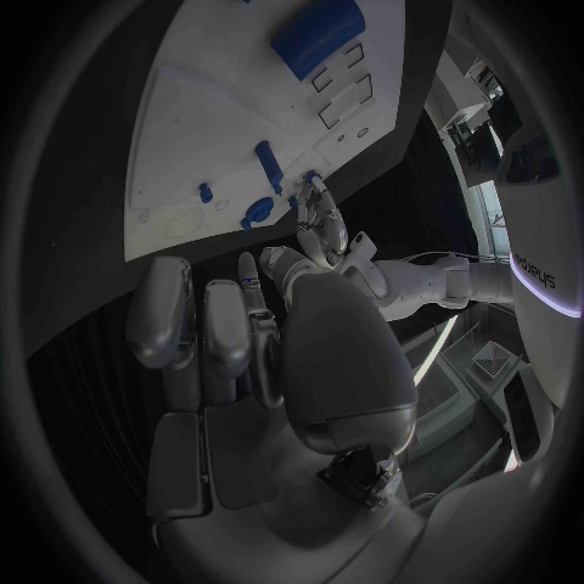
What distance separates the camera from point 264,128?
14.4cm

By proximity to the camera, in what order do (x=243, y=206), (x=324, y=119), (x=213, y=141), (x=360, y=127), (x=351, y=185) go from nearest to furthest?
(x=213, y=141) → (x=324, y=119) → (x=360, y=127) → (x=243, y=206) → (x=351, y=185)

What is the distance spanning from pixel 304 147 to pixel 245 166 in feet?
0.348

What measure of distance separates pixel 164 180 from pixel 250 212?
21.6 centimetres

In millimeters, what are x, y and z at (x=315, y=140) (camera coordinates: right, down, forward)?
(46, -192, 218)

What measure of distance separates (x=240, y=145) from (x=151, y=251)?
0.695 ft

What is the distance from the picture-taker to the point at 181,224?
0.229m

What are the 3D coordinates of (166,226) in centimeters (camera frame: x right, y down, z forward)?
(-18.4, -7.8, 20.4)

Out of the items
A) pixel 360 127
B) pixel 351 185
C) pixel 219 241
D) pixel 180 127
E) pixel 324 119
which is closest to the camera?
pixel 180 127

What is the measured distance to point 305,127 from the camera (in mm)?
180

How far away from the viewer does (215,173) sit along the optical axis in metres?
0.165

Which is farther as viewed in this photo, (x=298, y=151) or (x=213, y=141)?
(x=298, y=151)

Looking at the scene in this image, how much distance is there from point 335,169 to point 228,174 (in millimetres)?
293

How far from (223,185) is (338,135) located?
20.3cm

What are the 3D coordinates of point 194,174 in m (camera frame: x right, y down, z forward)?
(-0.100, -0.101, 0.144)

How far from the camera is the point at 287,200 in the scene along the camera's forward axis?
39.7 centimetres

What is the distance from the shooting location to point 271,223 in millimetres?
501

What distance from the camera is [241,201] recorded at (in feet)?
0.921

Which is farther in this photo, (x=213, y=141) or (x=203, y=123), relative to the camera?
(x=213, y=141)

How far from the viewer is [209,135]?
11.5cm

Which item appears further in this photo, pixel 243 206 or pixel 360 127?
pixel 243 206

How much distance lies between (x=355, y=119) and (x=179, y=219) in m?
0.307

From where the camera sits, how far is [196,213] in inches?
9.12
